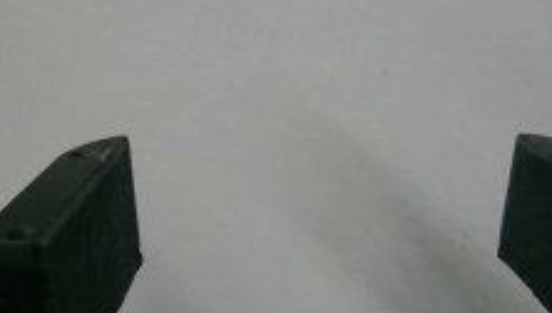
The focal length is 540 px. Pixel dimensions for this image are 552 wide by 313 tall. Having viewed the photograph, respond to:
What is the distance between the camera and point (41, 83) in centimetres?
20.8

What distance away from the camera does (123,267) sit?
0.326ft

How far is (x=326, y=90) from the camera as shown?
0.547 feet

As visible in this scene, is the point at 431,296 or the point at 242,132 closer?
the point at 431,296

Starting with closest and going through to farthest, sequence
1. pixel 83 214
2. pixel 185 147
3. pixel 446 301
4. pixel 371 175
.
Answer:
pixel 83 214, pixel 446 301, pixel 371 175, pixel 185 147

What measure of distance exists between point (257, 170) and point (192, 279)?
0.121 ft

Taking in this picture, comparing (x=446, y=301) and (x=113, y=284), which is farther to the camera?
(x=446, y=301)

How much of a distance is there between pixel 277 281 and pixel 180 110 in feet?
0.227

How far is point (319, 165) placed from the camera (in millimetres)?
156

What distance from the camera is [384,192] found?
0.480ft

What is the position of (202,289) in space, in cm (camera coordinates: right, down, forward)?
(-2.0, 3.7, 15.0)

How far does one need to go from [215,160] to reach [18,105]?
0.090 m

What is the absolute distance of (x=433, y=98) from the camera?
15.5 cm

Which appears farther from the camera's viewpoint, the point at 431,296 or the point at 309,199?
the point at 309,199

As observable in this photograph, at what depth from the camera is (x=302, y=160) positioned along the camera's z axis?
0.159 m

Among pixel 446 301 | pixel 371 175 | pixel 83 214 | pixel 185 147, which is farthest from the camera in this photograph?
pixel 185 147

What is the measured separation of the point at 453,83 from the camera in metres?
0.155

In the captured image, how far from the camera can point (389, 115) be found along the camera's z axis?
157mm

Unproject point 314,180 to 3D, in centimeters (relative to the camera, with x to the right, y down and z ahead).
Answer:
(1.1, 0.7, 15.5)

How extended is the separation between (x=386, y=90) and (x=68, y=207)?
0.349ft

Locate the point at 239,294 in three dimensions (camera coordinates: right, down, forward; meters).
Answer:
(-0.010, 0.038, 0.146)

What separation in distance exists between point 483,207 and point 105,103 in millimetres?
130
